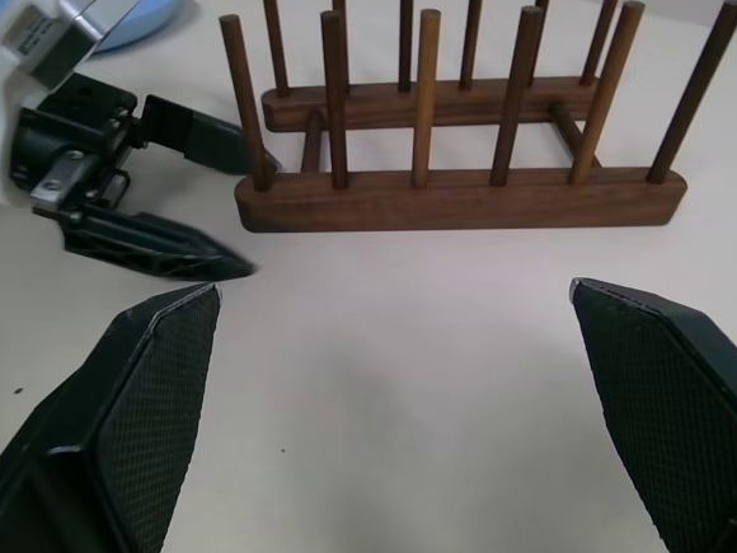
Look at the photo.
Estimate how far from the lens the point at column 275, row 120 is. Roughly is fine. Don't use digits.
thirty centimetres
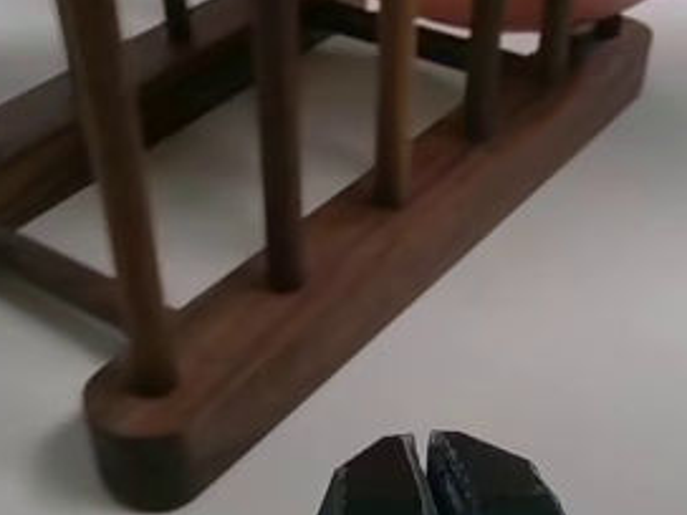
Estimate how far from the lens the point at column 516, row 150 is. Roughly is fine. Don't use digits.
twenty-five centimetres
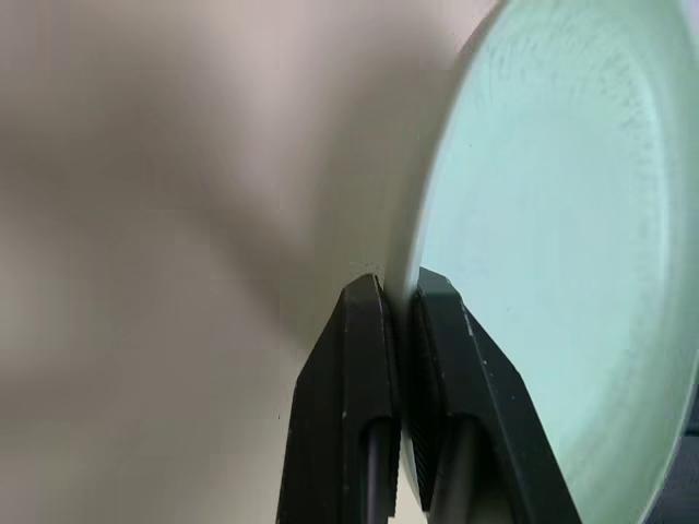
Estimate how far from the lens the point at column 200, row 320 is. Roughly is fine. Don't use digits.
eleven centimetres
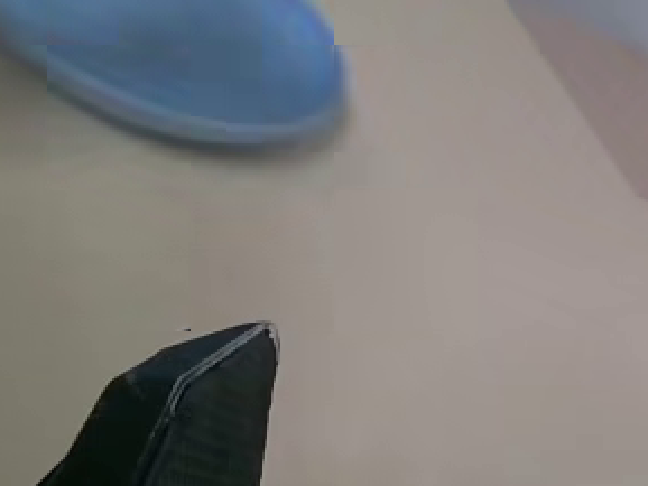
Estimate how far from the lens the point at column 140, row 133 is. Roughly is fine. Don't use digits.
forty centimetres
